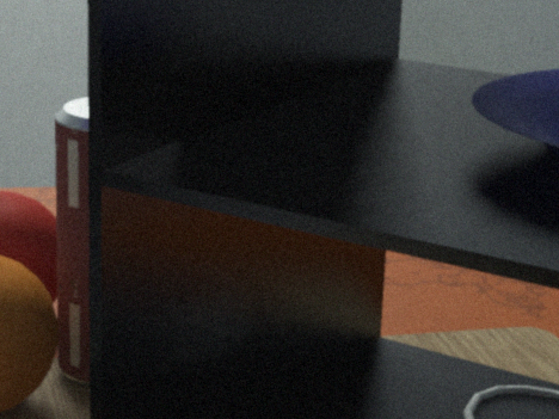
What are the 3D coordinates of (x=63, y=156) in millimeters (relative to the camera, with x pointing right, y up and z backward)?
(-99, 24, -626)

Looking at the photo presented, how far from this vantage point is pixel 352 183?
0.47 m

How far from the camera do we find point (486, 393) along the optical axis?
0.65m

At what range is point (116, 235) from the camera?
493 mm

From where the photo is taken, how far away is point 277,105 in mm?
575

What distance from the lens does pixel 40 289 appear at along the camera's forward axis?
0.62 metres

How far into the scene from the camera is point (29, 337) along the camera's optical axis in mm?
601

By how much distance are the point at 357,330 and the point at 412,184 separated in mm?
227

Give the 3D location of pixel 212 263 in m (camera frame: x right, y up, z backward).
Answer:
(-0.027, -0.022, -0.556)

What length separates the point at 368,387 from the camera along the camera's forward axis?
2.168ft

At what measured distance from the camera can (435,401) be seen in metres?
0.65

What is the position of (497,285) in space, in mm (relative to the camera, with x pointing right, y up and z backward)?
(126, -44, -811)

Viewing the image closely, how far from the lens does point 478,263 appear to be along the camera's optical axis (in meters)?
0.41

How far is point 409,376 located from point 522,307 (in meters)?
0.13
